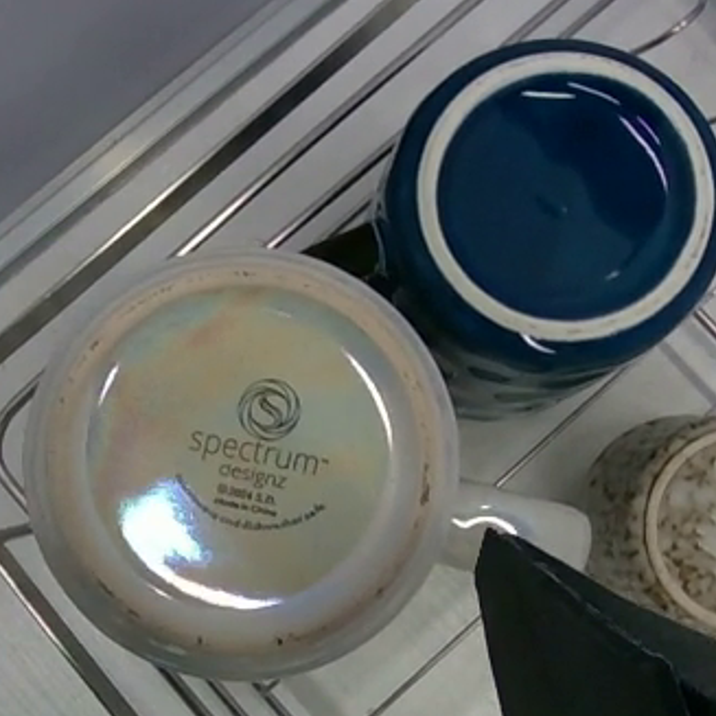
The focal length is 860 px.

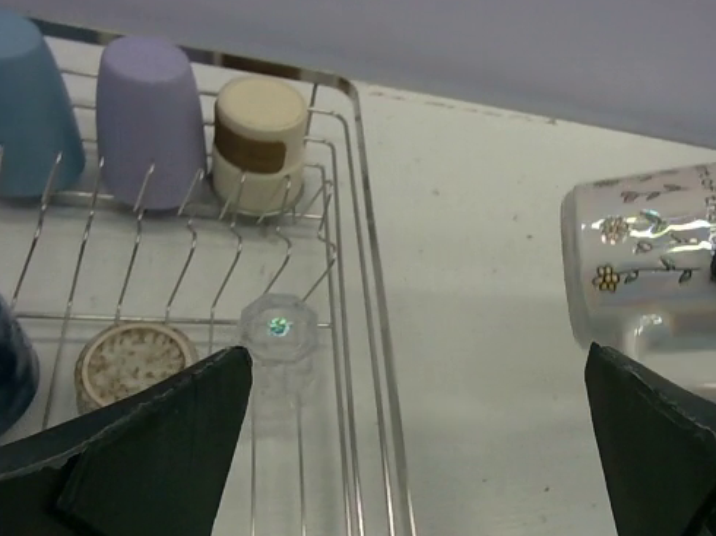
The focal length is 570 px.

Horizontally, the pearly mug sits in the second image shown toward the right.
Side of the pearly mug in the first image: left.
